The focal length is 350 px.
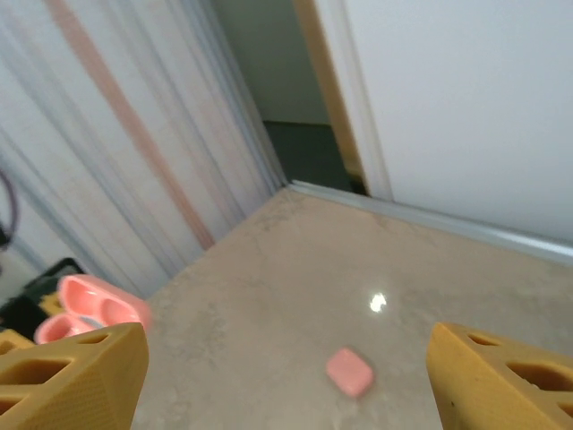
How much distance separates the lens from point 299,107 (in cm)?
339.4

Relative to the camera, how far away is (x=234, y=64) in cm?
80.8

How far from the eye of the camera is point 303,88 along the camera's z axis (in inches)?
124.88

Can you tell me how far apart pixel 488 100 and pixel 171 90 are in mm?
598

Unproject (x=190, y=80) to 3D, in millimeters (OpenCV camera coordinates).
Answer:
(-206, -290, 769)

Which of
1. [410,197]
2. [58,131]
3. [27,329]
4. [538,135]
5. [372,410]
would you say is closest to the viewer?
[27,329]

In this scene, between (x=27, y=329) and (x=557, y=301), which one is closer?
(x=27, y=329)

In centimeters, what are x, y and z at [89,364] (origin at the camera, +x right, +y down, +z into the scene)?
(-3.9, 3.0, 7.0)

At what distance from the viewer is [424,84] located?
1.854ft

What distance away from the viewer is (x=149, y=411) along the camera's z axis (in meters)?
0.523

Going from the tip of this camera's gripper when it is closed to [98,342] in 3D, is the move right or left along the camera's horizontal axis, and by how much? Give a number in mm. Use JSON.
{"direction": "left", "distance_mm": 44}

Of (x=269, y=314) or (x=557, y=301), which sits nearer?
(x=557, y=301)

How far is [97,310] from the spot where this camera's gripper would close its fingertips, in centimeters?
13.0

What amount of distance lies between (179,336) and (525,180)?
0.629 metres

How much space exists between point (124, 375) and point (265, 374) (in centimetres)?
45.9

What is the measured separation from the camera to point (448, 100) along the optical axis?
21.82 inches

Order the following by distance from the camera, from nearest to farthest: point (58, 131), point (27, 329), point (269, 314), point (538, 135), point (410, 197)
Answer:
point (27, 329) < point (538, 135) < point (269, 314) < point (58, 131) < point (410, 197)

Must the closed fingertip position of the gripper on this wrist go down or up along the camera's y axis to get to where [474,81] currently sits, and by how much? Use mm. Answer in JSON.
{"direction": "up", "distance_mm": 224}

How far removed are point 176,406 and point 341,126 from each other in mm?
608

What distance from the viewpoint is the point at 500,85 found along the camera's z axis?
0.482 metres

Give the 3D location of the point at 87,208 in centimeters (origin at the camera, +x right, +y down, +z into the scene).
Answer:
(-39.6, -0.9, 70.4)

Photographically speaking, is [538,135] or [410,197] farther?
[410,197]

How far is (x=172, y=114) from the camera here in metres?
0.764

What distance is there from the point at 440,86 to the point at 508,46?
0.113 metres

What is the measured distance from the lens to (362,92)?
26.65 inches

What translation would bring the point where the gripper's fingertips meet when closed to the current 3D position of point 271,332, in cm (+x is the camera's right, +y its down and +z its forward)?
(-2.1, 15.6, 46.3)
